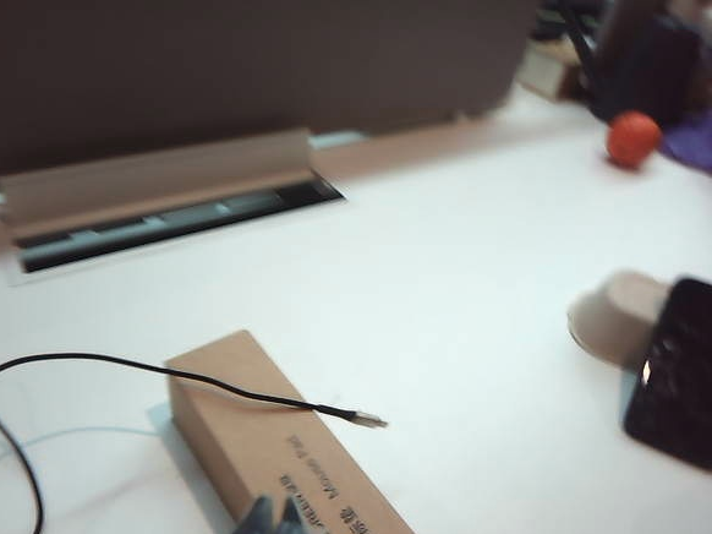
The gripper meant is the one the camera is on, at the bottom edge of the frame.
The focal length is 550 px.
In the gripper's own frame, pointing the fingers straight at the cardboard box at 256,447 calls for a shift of 0.039 m left and 0.170 m down.
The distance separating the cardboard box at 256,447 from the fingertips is 0.259 m.
